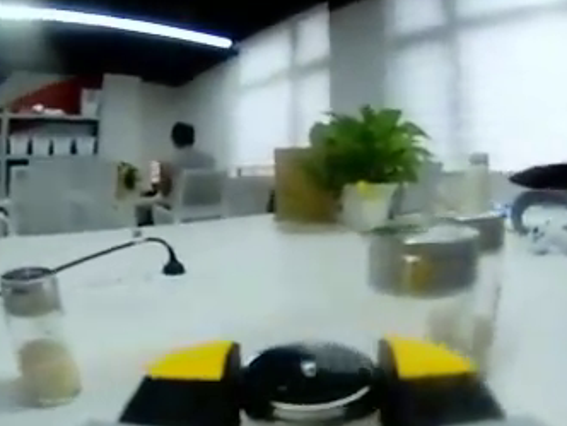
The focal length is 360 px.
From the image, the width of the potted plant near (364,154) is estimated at 13 in.
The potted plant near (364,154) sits 40 in from the camera.
